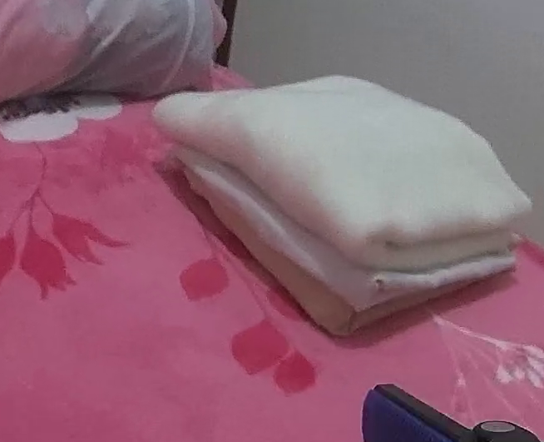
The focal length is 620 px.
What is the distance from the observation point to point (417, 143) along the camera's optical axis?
1.627 feet

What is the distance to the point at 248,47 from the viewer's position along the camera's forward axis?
198.6 cm

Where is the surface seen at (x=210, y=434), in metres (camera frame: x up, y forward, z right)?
(-0.122, 0.345, -0.033)

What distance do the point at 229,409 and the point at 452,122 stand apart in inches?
12.61

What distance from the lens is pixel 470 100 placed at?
137.9cm

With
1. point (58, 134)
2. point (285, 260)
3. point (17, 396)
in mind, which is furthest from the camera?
point (58, 134)

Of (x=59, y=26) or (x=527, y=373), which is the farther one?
(x=59, y=26)

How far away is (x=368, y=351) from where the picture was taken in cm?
43.6

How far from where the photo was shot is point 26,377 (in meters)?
0.352

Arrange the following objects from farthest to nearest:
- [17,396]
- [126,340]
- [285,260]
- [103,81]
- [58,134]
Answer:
[103,81]
[58,134]
[285,260]
[126,340]
[17,396]

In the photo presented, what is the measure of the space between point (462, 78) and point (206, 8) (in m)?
0.789

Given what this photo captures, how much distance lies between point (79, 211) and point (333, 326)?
0.795 ft

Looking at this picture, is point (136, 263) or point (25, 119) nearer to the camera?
point (136, 263)

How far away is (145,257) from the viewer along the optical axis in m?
0.489

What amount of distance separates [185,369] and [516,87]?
1135 mm

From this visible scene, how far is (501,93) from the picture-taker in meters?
1.311

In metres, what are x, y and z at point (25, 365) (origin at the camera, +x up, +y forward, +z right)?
(-0.090, 0.361, -0.152)

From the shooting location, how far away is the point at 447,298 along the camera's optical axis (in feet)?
1.650

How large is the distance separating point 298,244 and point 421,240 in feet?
0.291

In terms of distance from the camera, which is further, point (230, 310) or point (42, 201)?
point (42, 201)

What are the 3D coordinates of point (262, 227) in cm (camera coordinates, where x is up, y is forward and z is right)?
(-0.5, 47.4, -0.7)

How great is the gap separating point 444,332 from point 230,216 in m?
0.200

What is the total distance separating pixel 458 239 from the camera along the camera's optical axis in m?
0.471
